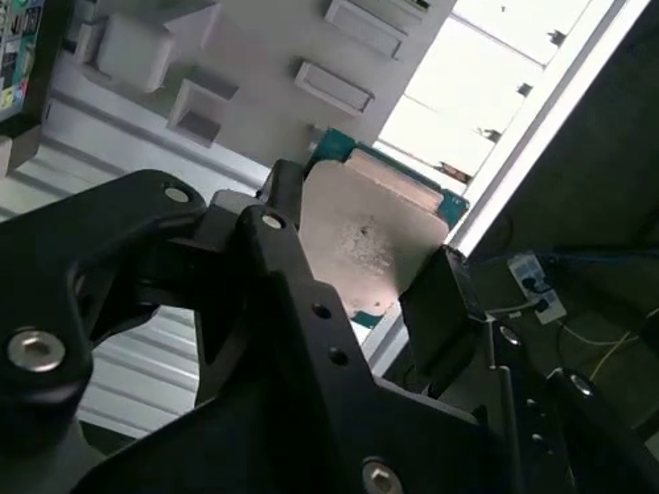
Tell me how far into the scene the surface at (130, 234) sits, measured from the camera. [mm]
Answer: 87 mm or so.
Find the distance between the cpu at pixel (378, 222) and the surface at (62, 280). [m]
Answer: About 0.088 m apart.
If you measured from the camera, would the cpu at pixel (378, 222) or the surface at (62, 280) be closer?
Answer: The surface at (62, 280), it seems.
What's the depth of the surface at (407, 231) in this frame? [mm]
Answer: It's about 145 mm away.
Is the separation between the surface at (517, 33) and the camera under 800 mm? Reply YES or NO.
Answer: YES
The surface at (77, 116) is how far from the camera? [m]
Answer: 0.400 m or so.
